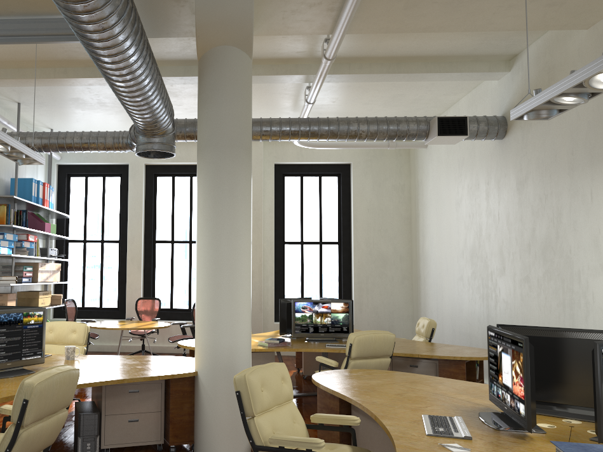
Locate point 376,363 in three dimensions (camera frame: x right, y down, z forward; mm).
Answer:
(799, 1510, 6437)

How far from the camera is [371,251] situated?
1191 cm

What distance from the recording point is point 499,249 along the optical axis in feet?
27.0

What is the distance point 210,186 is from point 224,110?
2.32ft

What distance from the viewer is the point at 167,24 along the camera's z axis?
557cm

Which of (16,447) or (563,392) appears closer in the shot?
(16,447)

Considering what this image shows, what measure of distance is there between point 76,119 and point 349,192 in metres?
5.71

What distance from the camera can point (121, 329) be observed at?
339 inches

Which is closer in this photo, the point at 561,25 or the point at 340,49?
the point at 561,25

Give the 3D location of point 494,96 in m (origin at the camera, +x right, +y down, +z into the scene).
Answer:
(2.60, -1.79, 8.43)

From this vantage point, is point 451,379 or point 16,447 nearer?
point 16,447

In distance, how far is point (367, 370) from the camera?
5.45 m

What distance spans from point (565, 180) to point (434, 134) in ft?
5.40

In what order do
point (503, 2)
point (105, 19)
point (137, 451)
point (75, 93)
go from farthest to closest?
point (75, 93), point (503, 2), point (137, 451), point (105, 19)

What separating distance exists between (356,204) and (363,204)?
0.50 ft

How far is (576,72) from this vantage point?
4.09 meters

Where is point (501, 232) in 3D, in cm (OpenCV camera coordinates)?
(262, 8, 818)

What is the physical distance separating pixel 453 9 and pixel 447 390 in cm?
349

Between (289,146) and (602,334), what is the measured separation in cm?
855

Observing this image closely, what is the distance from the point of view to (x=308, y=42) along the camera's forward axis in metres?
6.98

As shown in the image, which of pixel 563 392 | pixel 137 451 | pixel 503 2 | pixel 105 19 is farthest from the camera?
pixel 503 2

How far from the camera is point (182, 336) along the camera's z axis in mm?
9423

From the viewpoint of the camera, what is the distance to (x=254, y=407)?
345 centimetres
